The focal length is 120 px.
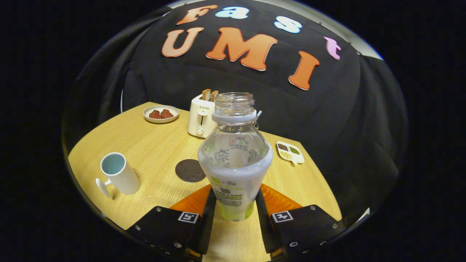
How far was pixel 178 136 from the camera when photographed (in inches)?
16.31

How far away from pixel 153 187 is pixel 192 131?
280mm

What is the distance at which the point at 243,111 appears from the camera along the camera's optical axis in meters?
0.076

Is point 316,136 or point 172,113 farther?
point 316,136

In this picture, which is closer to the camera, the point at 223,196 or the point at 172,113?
the point at 223,196

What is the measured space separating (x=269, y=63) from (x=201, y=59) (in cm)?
37.5

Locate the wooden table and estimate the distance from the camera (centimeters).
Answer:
[156,145], 33.2 centimeters

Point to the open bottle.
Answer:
[235, 156]

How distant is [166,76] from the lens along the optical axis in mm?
574

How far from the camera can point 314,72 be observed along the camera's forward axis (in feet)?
1.611

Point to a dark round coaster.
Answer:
(190, 170)

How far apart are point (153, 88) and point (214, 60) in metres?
0.483

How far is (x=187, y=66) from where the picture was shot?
541 mm

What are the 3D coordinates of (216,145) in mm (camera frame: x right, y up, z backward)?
(-14, -8, -82)

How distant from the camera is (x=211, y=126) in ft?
1.386

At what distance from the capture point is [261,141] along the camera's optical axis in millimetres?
88

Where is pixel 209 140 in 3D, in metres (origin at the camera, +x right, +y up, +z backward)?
(-0.020, -0.004, -0.087)

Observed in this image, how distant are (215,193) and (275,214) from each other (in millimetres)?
61

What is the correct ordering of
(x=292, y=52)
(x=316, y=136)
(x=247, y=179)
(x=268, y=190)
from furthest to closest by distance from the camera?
(x=316, y=136) → (x=292, y=52) → (x=268, y=190) → (x=247, y=179)

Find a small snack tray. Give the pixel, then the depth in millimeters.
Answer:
(289, 152), 530 millimeters

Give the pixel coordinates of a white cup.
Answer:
(117, 174)

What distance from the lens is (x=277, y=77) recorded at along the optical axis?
21.22 inches
